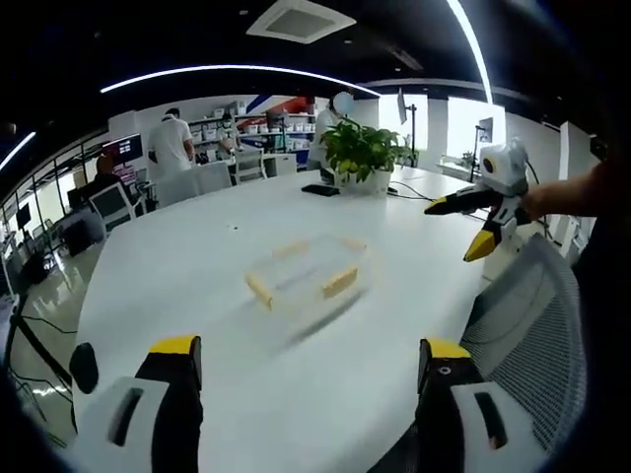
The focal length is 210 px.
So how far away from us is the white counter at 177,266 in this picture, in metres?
~0.409 metres

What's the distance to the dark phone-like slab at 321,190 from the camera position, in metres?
~0.870 metres

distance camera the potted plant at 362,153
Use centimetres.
~76.5 centimetres

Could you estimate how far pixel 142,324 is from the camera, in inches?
~9.9 inches

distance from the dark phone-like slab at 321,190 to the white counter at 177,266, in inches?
~25.3 inches

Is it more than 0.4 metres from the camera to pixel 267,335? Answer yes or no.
No

